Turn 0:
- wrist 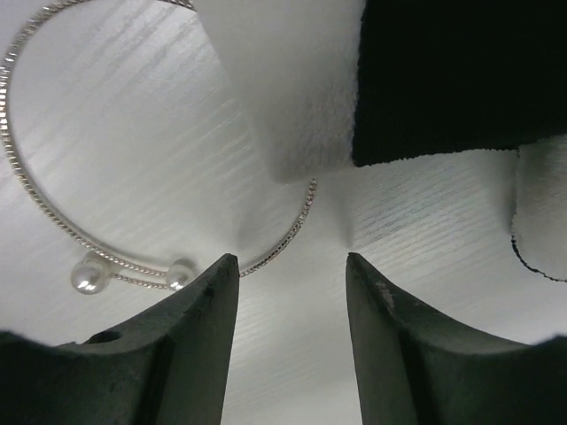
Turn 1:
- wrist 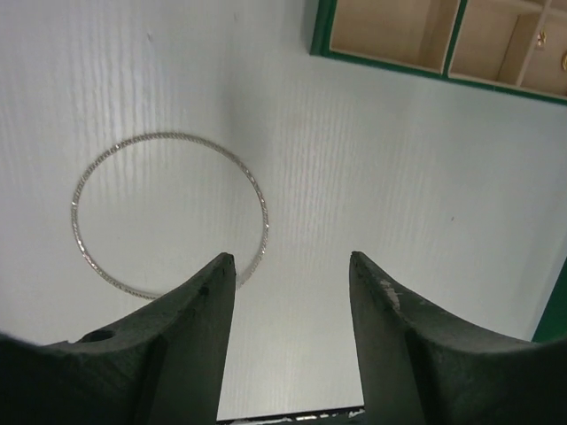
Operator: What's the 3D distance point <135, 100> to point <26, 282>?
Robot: 12.6cm
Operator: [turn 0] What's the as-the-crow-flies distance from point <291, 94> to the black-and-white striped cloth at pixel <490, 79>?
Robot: 3.6cm
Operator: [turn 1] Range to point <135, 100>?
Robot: 19.7cm
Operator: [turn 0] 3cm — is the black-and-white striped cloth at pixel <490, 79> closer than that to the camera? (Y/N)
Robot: N
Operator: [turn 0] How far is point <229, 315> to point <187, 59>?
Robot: 8.0cm
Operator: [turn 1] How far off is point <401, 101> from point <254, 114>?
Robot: 8.6cm
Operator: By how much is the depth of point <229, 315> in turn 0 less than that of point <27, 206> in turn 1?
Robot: 8.6cm
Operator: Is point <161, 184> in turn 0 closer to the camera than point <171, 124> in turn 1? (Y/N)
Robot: Y
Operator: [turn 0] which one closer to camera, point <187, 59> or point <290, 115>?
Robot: Point <290, 115>
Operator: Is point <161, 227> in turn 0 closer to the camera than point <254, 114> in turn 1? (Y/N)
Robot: Y
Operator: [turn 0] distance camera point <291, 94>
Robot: 7.7cm
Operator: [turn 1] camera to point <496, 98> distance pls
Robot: 22.9cm
